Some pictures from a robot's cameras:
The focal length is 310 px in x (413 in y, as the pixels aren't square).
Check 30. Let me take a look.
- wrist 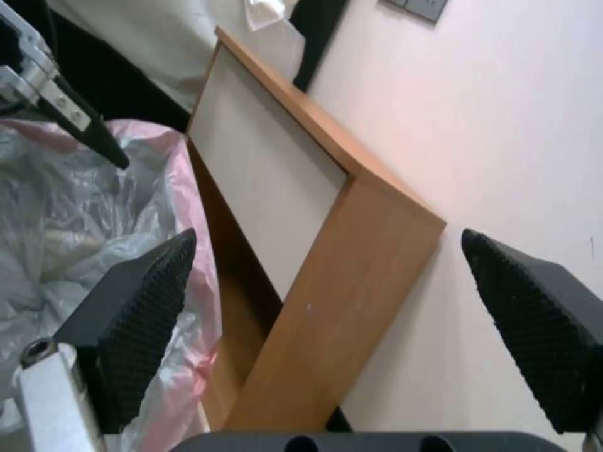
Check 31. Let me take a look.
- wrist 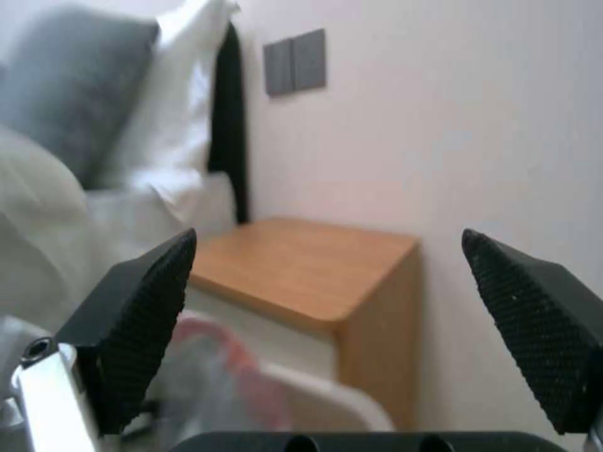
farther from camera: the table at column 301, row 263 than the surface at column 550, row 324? yes
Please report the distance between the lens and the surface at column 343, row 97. 65.7 cm
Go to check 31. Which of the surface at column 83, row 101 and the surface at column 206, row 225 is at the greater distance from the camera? the surface at column 206, row 225
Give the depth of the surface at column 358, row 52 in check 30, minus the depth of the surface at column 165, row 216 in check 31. 10.4 cm
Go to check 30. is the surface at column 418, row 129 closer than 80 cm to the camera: yes
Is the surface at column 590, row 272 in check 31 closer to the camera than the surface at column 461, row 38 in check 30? yes
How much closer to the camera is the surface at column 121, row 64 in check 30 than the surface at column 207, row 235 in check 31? 15.6 cm
